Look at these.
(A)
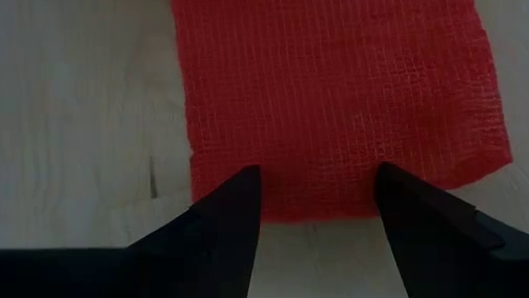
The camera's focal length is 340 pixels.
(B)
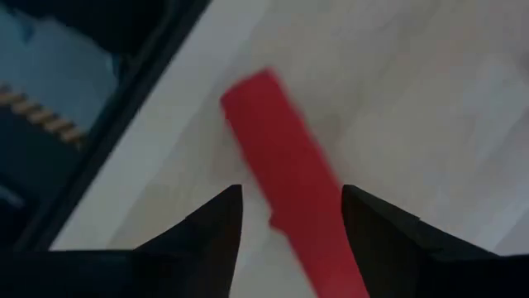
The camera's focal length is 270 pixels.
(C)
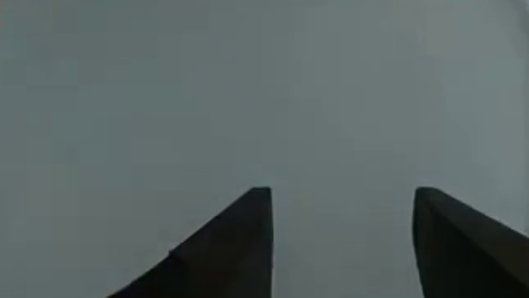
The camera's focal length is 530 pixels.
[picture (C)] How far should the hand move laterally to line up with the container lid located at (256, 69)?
Roughly 2.5 centimeters left for the container lid located at (256, 69).
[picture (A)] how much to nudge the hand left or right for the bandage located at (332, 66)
Something like 0.3 centimeters right.
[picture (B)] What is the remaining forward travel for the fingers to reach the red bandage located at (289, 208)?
3.0 centimeters.
